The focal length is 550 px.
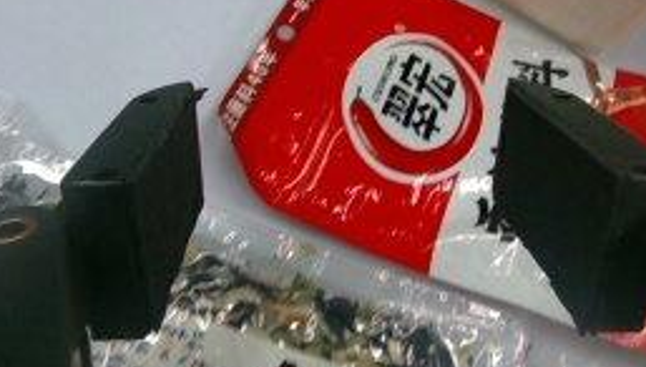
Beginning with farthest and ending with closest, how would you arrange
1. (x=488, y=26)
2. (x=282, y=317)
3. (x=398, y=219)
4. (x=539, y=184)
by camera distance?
1. (x=488, y=26)
2. (x=398, y=219)
3. (x=282, y=317)
4. (x=539, y=184)

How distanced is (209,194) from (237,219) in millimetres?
18

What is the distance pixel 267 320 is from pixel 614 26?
0.220 metres

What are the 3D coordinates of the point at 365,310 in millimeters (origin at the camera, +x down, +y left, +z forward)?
(44, -15, 192)

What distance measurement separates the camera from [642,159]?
7.6 centimetres

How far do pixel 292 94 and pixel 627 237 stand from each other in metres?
0.172

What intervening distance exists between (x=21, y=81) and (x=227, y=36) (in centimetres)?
9.1

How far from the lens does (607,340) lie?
0.211 meters

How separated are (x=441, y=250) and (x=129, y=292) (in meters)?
0.156

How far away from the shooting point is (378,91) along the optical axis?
24.7 cm

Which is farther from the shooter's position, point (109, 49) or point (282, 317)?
point (109, 49)

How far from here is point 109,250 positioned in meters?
0.075

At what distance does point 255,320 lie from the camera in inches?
7.16

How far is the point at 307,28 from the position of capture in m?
0.249

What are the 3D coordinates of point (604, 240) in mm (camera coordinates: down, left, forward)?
(8, -39, 76)

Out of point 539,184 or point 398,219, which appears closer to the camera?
point 539,184

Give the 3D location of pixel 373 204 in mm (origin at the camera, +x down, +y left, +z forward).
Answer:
(8, -20, 218)

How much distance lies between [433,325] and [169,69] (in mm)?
153

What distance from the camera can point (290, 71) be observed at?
236 mm

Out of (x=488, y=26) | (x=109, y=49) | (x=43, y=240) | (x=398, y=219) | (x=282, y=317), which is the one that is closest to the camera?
(x=43, y=240)

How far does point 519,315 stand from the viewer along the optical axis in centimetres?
20.6

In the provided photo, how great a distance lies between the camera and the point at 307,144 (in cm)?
22.3
